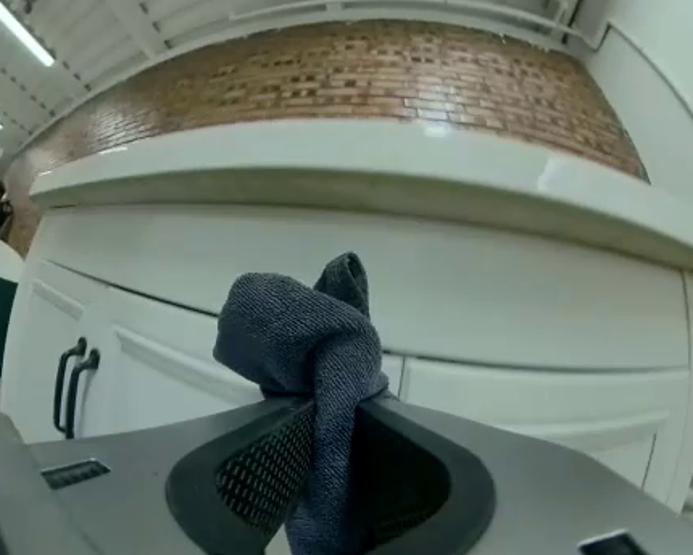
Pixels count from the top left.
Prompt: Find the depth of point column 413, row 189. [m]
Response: 0.160 meters

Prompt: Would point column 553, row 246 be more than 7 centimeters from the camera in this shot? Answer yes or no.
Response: yes

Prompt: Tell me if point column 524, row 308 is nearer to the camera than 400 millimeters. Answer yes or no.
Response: yes

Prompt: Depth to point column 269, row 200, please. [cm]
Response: 19.0 centimeters

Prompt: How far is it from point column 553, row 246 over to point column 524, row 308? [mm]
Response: 60 millimeters

